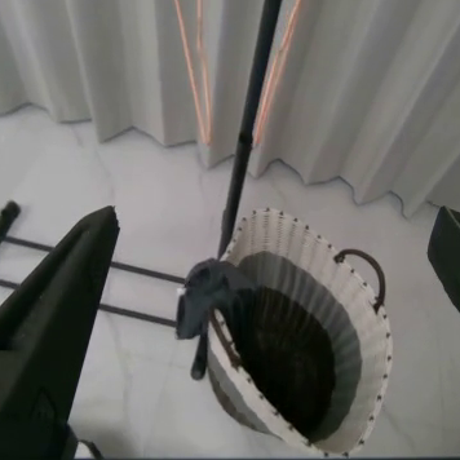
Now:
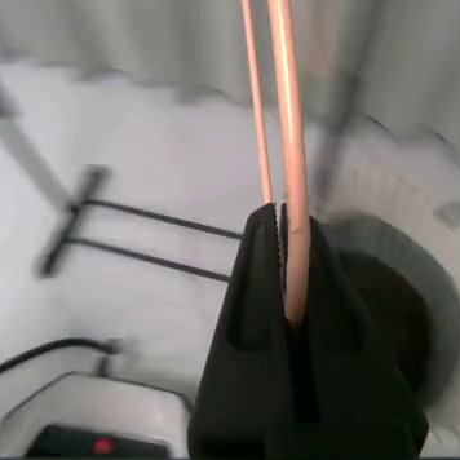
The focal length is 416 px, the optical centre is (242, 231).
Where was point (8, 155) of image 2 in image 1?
out of view
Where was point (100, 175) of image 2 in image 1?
[12, 212]
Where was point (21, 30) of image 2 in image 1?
out of view
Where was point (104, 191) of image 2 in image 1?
[18, 229]
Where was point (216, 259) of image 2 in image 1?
[130, 296]
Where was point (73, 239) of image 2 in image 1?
out of view
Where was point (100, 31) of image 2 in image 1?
[19, 69]
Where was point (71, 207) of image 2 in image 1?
out of view
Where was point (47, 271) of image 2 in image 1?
out of view
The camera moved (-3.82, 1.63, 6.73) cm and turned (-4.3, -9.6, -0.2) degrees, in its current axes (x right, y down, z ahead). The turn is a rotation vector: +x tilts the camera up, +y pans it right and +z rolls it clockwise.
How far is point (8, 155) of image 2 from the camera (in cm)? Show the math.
In image 1: out of view, so can't triangulate
Depth by eye ≈ 142.1 cm
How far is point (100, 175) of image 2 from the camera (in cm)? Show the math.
In image 1: (12, 212)
Lens distortion: small
With the camera's turn undone = (12, 212) rotated by (4.3, 9.6, 0.2) degrees = (95, 182)
Disparity in y = 182 − 175 = 7 px, too small to triangulate
Depth by eye ≈ 138.4 cm
